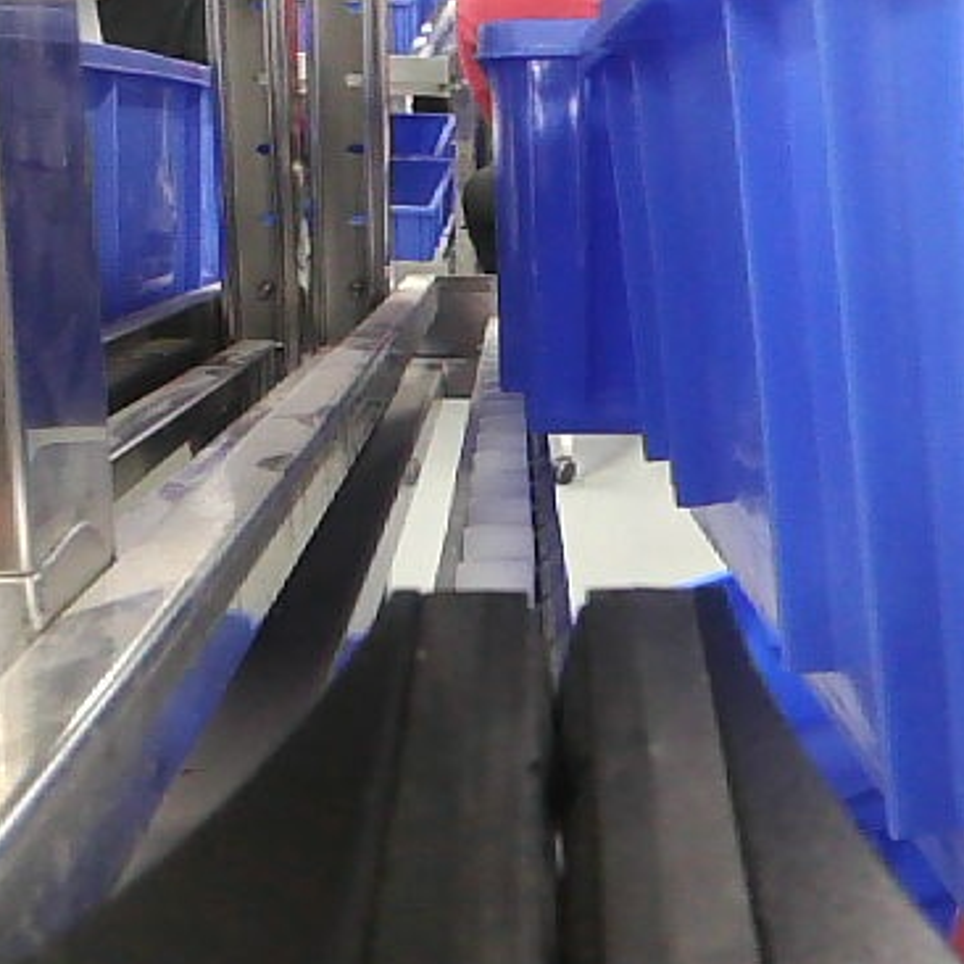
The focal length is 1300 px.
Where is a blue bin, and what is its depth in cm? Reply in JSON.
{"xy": [151, 117], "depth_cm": 80.9}
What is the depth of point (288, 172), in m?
0.945
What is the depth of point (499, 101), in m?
0.554
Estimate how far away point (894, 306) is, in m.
0.195
